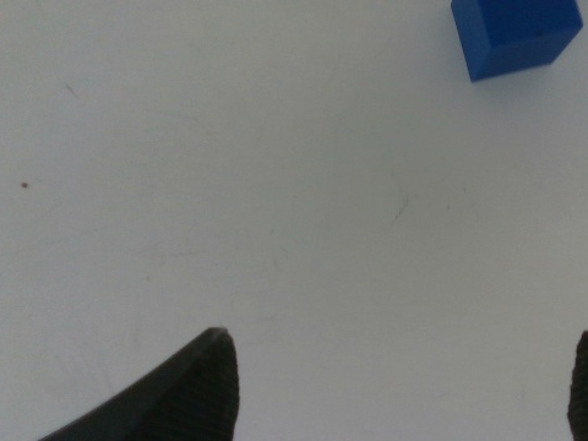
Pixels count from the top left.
Input: Left of the end effector or right of it, where's the blue cube at x=515, y=30?
Output: For the blue cube at x=515, y=30, it's right.
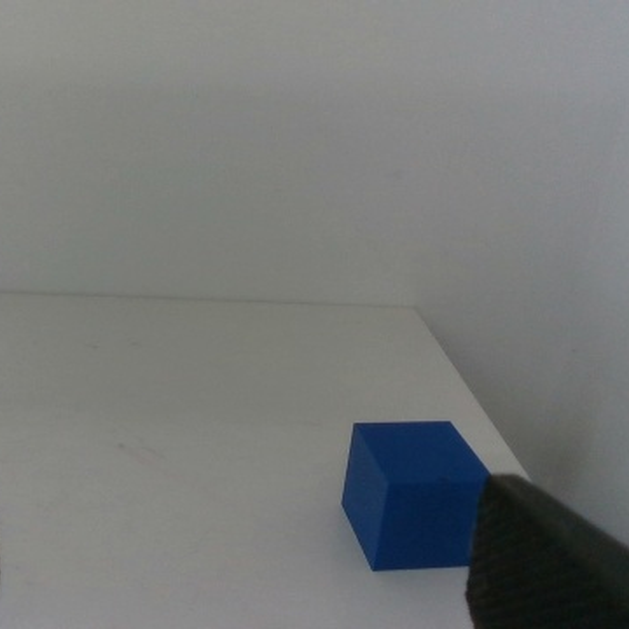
Input: Left of the end effector or right of it, where's the blue cube at x=418, y=495?
Output: For the blue cube at x=418, y=495, it's right.
